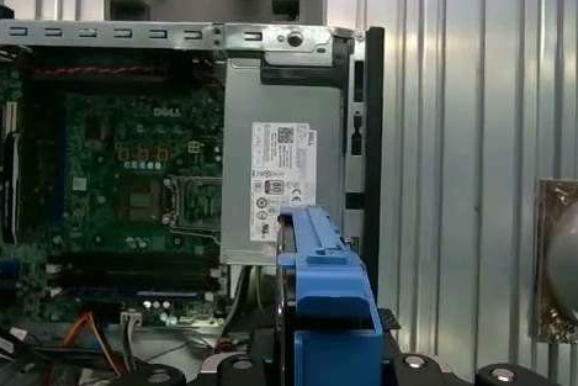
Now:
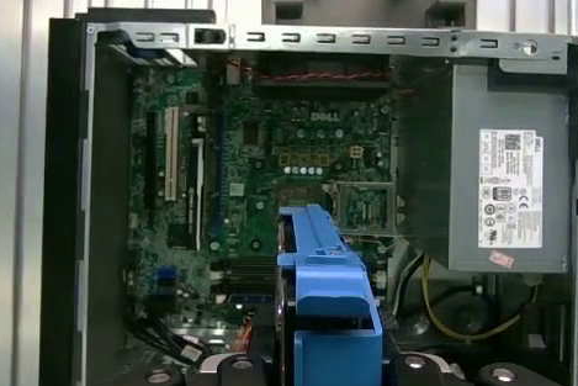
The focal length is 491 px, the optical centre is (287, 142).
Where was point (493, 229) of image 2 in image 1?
[265, 223]
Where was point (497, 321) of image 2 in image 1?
hidden
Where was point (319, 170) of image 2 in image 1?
[158, 165]
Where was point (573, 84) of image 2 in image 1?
[343, 76]
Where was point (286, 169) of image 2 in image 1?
[126, 164]
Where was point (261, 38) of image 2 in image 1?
[24, 33]
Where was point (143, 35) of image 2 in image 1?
out of view
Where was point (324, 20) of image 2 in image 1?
[170, 16]
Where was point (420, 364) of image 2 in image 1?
on the gripper
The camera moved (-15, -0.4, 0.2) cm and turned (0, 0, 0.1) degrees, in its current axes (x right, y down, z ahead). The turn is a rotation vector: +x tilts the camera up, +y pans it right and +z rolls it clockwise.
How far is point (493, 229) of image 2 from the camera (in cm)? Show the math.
Match in image 1: (265, 223)
Lens distortion: small
Without the rotation = (265, 223) rotated by (0, 0, -0.1) degrees = (265, 223)
Shift in x = 265 − 493 = -228 px
Pixels from centre = 265 − 287 = -22 px
Depth = (focal length × move right − pixels from centre × move ahead) / shift = (491 × (-15) − (-22) × 0.2) / (-228) = (-7365 − (-4.4)) / (-228) = -7360.6 / (-228) = 32.3 cm
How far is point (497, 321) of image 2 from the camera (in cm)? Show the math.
Match in image 1: hidden, so can't triangulate
Estimated depth ≈ 46.4 cm
